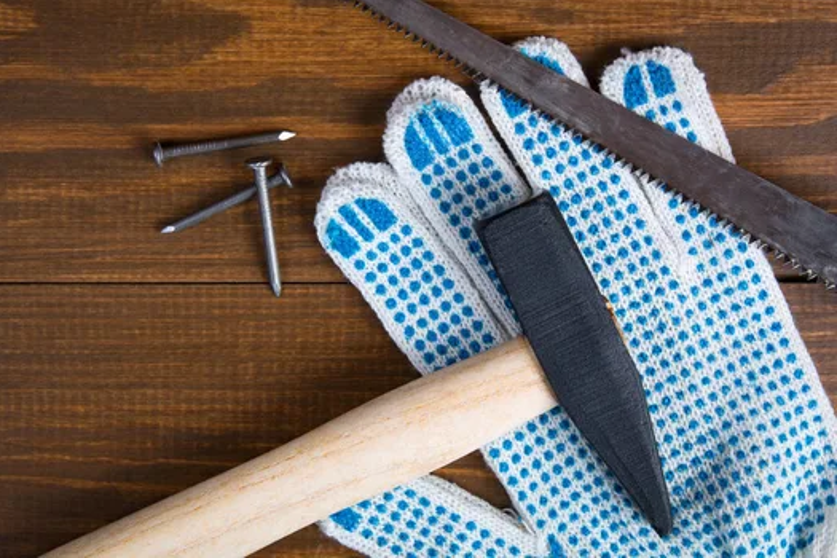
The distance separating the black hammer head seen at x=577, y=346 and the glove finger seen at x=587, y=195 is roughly 2.1 in.
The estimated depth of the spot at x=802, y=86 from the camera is 16.0 in.
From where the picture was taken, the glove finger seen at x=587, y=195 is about 16.1 in away.
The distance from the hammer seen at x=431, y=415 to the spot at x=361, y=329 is 1.8 in.
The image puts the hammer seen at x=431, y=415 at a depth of 15.0 in.
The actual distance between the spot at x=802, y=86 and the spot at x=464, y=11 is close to 4.3 in.
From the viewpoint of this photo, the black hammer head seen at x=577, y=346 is 15.1 in away.
